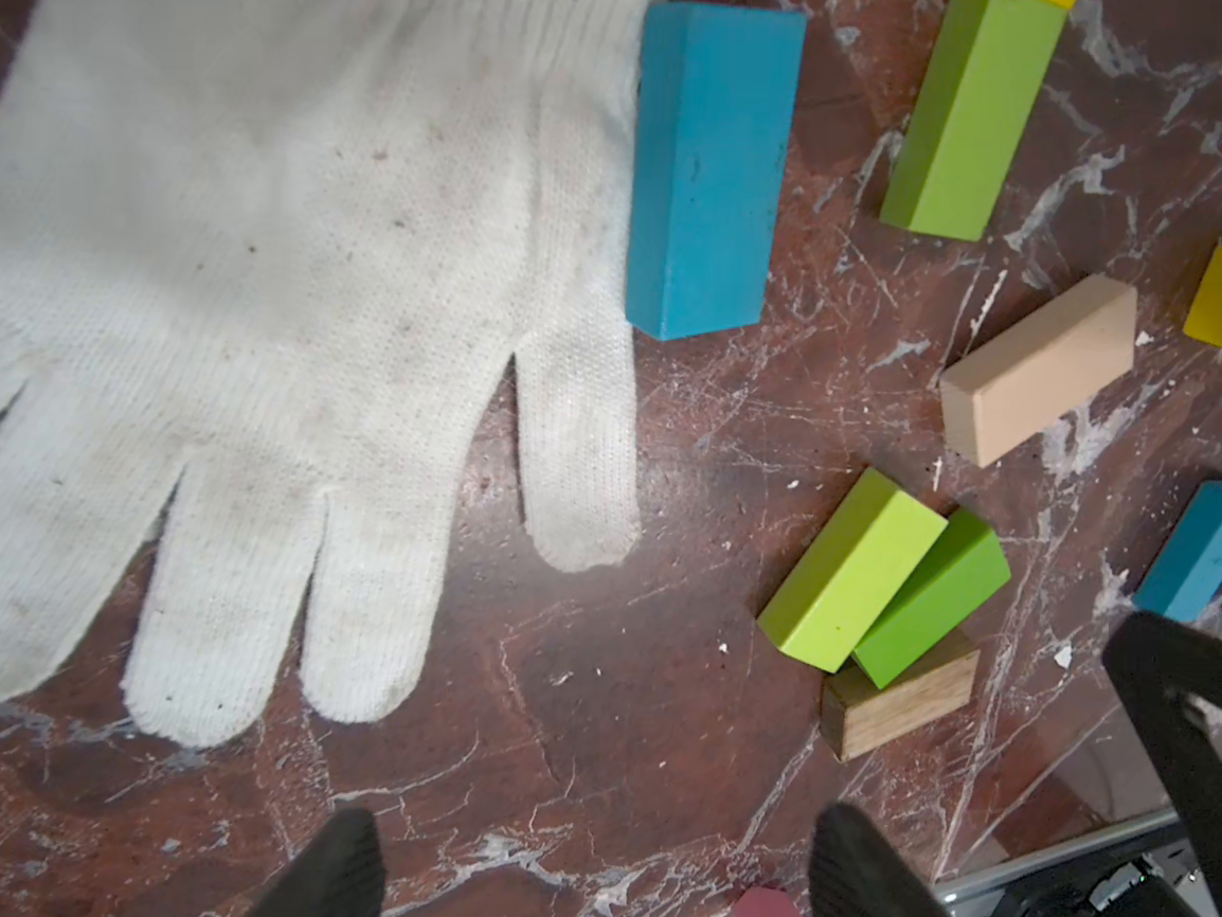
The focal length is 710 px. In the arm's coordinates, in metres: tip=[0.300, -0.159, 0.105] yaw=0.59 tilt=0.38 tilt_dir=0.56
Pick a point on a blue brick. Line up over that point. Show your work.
Blue brick: at (705, 171)
Where the gripper would land: (455, 494)
Gap right in the image ≈ 0.054 m
Gap up in the image ≈ 0.068 m
Image right, in the arm's axes = (cos(yaw), sin(yaw)) = (cos(0.59), sin(0.59)) = (0.831, 0.556)
Image up, in the arm's axes = (-sin(yaw), cos(yaw)) = (-0.556, 0.831)
Move = gap right * image right + gap up * image up = 0.054 * (0.831, 0.556) + 0.068 * (-0.556, 0.831) = (0.007, 0.087) m
Target = tip + move = (0.300, -0.159) + (0.007, 0.087) = (0.307, -0.072) m
Length of the move = sqrt(0.007^2 + 0.087^2) = 0.087 m
Lined up already (within 0.02 m)? 0.087 >= 0.02, so no
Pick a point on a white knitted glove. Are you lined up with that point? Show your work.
White knitted glove: at (246, 246)
Where the gripper would land: (455, 494)
Gap right in the image ≈ -0.033 m
Gap up in the image ≈ 0.060 m
Image right, in the arm's axes = (cos(yaw), sin(yaw)) = (cos(0.59), sin(0.59)) = (0.831, 0.556)
Image up, in the arm's axes = (-sin(yaw), cos(yaw)) = (-0.556, 0.831)
Move = gap right * image right + gap up * image up = -0.033 * (0.831, 0.556) + 0.060 * (-0.556, 0.831) = (-0.061, 0.032) m
Target = tip + move = (0.300, -0.159) + (-0.061, 0.032) = (0.239, -0.127) m
Length of the move = sqrt((-0.061)^2 + 0.032^2) = 0.069 m
Lined up (within 0.02 m)? 0.069 >= 0.02, so no
